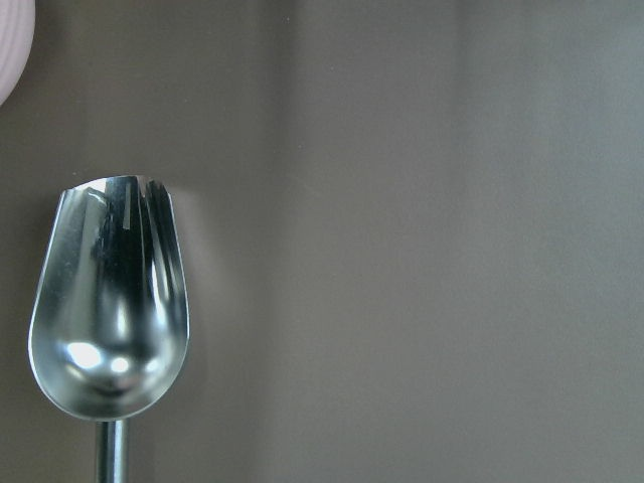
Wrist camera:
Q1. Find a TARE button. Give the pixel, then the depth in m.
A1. TARE button not found

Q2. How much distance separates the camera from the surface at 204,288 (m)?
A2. 0.306

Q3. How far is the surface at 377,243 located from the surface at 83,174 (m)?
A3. 0.198

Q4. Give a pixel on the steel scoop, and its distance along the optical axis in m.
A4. 112,322, 0.285 m

